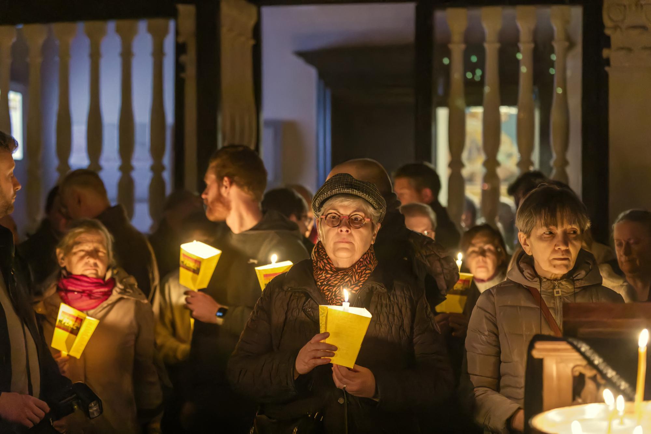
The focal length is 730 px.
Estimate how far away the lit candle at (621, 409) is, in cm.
170.6
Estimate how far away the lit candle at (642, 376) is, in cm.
171.7
